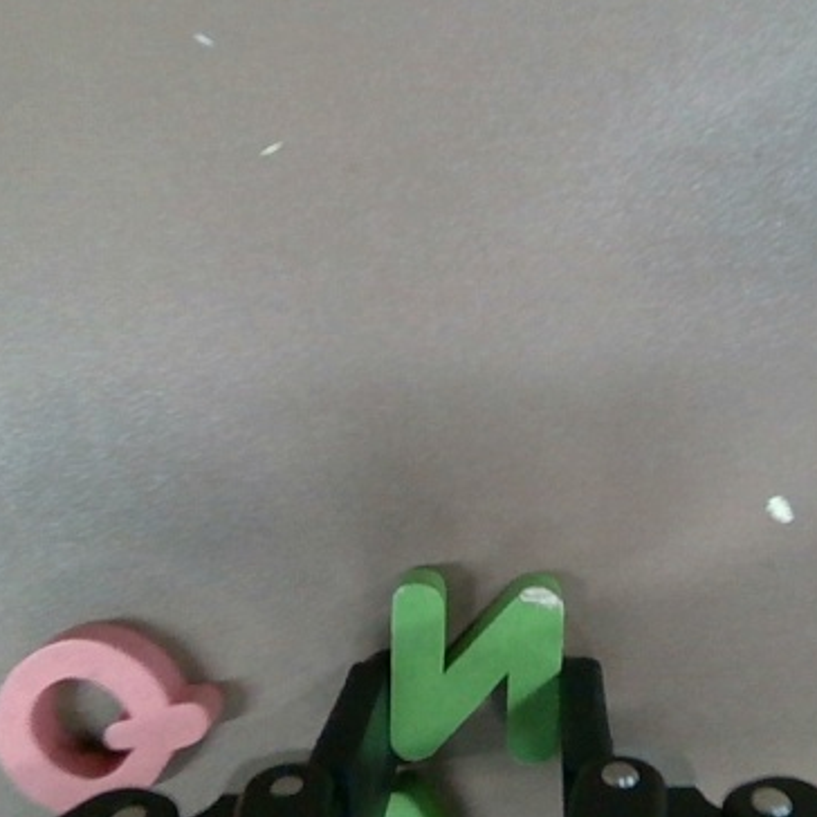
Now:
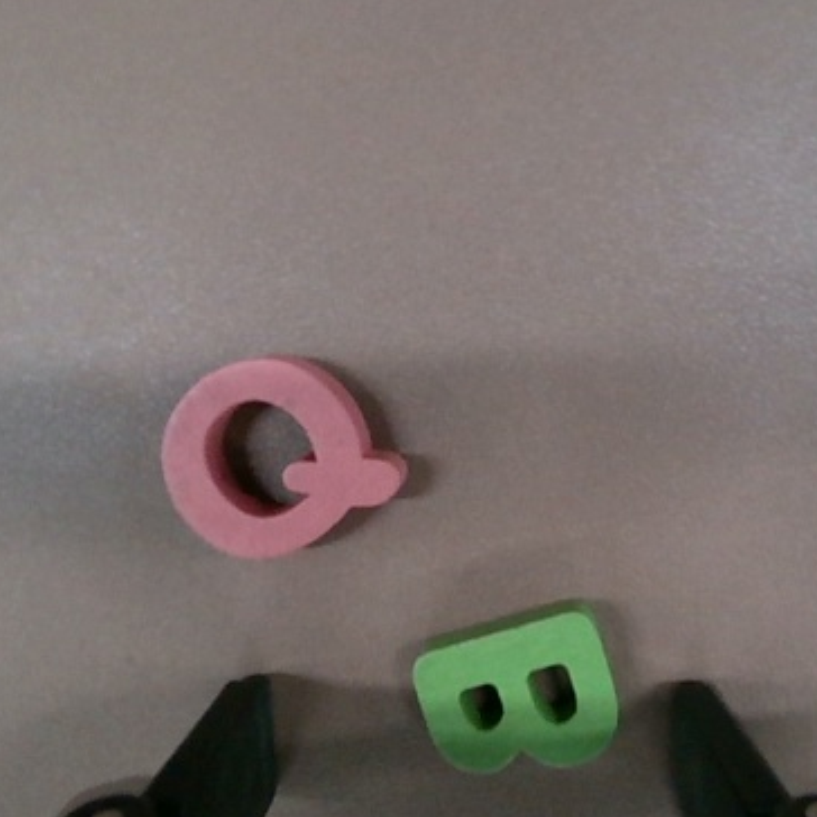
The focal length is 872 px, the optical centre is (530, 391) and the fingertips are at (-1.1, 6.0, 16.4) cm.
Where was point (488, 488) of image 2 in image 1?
[301, 692]
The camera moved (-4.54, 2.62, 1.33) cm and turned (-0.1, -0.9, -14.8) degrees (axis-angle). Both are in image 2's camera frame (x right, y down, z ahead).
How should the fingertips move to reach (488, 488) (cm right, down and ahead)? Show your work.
In image 1: (301, 692)
Lens distortion: small
Without the rotation = (301, 692) rotated by (0.1, 0.9, 14.8) degrees = (247, 623)
Parallax in x = 247 − 488 = -241 px
Pixels from centre = 247 − 530 = -283 px
Depth = (focal length × move right − pixels from centre × move ahead) / parallax = (872 × (-4.54) − (-283) × 1.33) / (-241) = (-3958.88 − (-376.39)) / (-241) = -3582.49 / (-241) = 14.9 cm
Right of the camera = (x − centre x) × depth / focal length = (488 − 530) × 14.9 / 872 = -0.7 cm
Down from the camera = (y − centre y) × depth / focal length = (488 − 391) × 14.9 / 872 = 1.7 cm
Offset = (right, down, depth) − fingertips = (-0.7, 1.7, 14.9) − (-1.1, 6.0, 16.4) = (0.4, -4.3, -1.5) cm
Between the fingers? no
